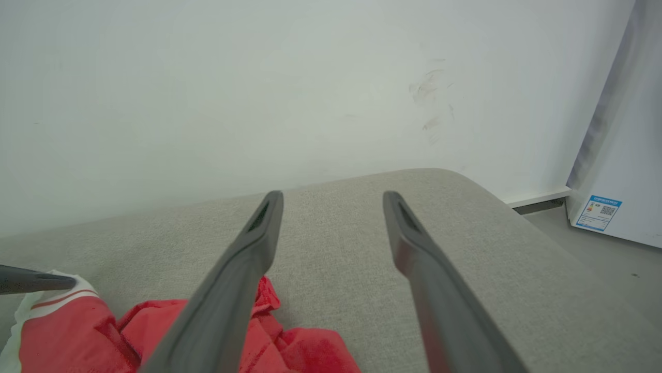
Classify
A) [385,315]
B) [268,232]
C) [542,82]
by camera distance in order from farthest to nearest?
[542,82]
[385,315]
[268,232]

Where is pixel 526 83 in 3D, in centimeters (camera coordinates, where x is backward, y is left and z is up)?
(-60.3, -48.0, 24.5)

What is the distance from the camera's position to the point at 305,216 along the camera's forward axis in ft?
1.195

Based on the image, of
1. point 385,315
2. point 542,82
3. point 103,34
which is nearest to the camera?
point 385,315

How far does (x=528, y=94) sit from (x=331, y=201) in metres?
0.599

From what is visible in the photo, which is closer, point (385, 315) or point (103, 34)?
point (385, 315)

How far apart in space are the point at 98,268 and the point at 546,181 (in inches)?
42.50

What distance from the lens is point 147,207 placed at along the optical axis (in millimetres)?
601

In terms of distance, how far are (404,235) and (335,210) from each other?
0.290m

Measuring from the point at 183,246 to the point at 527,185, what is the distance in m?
0.914

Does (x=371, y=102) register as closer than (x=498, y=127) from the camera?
Yes

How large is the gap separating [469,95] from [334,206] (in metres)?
0.462

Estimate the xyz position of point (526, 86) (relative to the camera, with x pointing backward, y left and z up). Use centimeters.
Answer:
(-60.7, -48.3, 23.9)

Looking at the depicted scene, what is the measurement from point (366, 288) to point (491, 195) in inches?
11.22

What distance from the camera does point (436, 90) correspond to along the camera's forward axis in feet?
1.899

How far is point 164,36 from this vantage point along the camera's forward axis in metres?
0.451

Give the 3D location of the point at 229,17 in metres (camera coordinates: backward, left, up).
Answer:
(-0.454, 0.184, 0.304)

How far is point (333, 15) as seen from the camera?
0.480 metres

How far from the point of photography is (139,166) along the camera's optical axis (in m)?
0.554

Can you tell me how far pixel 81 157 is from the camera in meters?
0.525

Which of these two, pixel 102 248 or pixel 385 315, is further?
pixel 102 248

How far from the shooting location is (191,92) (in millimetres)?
503

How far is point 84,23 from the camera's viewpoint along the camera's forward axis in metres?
0.421
